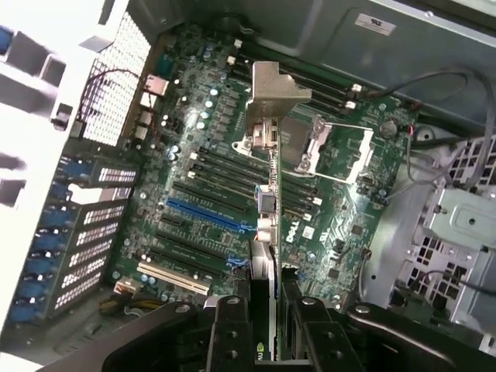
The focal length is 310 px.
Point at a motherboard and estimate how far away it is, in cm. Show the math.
Position in the image: (188, 230)
Endpoints: (125, 148), (376, 227)
Apparent size = √((376 − 125)² + (227 − 148)²) = 263 px
Actual size ≈ 30.2 cm
Depth = focal length × actual size ÷ apparent size = 310 × 30.2 ÷ 263 = 35.6 cm
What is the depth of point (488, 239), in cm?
28.1
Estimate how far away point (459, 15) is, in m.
0.208
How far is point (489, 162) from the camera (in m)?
0.309
